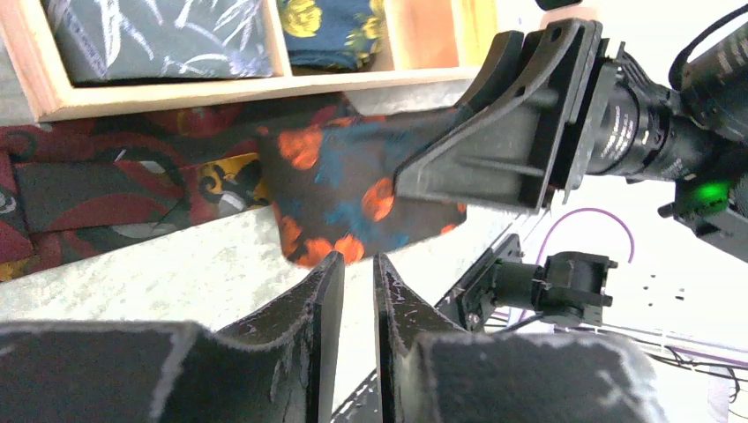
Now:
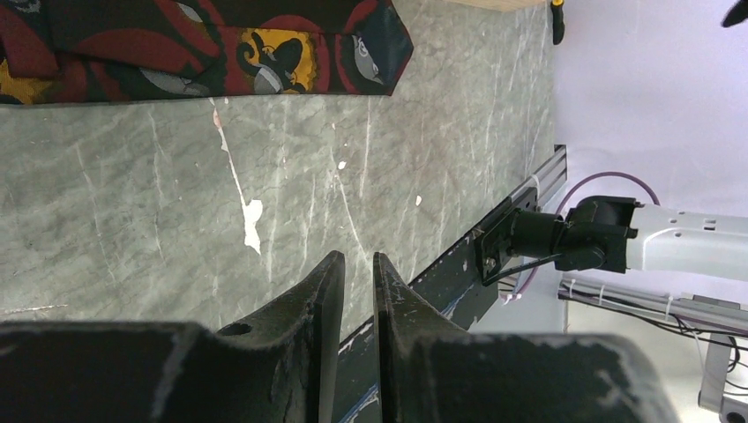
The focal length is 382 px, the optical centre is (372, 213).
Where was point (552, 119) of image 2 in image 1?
hidden
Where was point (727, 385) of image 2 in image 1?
[731, 415]
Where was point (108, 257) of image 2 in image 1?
hidden
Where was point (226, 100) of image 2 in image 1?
[192, 230]
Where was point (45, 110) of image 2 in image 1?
[24, 279]
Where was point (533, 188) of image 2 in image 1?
[514, 234]
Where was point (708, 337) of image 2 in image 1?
[706, 370]
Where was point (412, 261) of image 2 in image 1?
hidden
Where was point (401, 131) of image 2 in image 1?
hidden
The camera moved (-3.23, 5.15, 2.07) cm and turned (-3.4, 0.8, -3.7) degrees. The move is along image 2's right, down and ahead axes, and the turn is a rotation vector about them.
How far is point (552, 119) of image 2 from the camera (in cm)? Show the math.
Match in image 1: hidden, so can't triangulate
Estimated depth ≈ 64.9 cm
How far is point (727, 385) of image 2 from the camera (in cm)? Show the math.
Match in image 1: (731, 415)
Lens distortion: small
Without the rotation = (731, 415) rotated by (3.4, -0.8, 3.7) degrees = (698, 406)
Disparity in x = 698 − 727 = -29 px
Pixels from centre = 698 − 372 = 326 px
Depth = (focal length × move right − pixels from centre × move ahead) / disparity = (382 × (-3.23) − 326 × 2.07) / (-29) = (-1233.86 − 674.82) / (-29) = -1908.68 / (-29) = 65.8 cm
